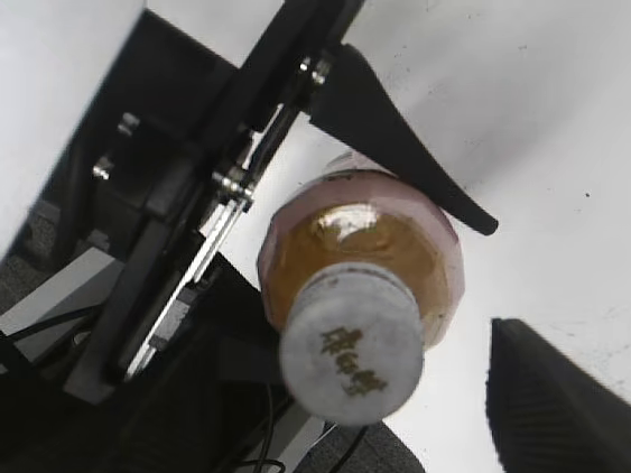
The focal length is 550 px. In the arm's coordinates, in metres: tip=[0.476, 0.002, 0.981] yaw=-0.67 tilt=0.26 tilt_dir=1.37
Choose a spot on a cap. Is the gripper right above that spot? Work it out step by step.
Cap: at (351, 342)
Spot straight below the gripper: (356, 363)
Error right in the picture ≈ 0.000 m
Error up in the picture ≈ 0.009 m
Picture right, in the arm's axes = (cos(yaw), sin(yaw)) = (cos(-0.67), sin(-0.67)) = (0.784, -0.621)
Picture up, in the arm's axes = (-sin(yaw), cos(yaw)) = (0.621, 0.784)
Move = error right × picture right + error up × picture up = 0.000 × (0.784, -0.621) + 0.009 × (0.621, 0.784) = (0.006, 0.007) m
Goal = tip + move = (0.476, 0.002) + (0.006, 0.007) = (0.482, 0.009) m
Length of the move = √(0.006² + 0.007²) = 0.009 m
Lined up (within 0.02 m)? 0.009 < 0.02, so yes
